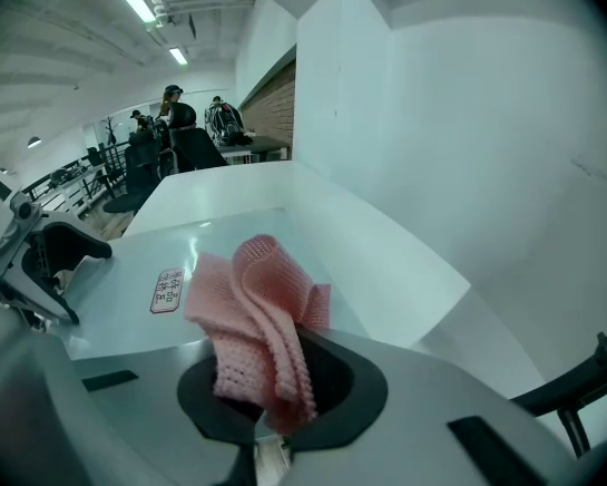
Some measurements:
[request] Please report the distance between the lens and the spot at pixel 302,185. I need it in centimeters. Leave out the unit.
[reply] 49.8
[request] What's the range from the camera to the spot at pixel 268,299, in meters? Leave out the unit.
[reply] 0.091
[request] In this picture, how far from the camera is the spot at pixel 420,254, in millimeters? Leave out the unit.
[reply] 278
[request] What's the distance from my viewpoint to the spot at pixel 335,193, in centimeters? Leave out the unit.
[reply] 46.6
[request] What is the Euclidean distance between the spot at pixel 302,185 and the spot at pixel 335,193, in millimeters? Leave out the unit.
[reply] 106
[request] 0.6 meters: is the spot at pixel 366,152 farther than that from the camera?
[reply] No.
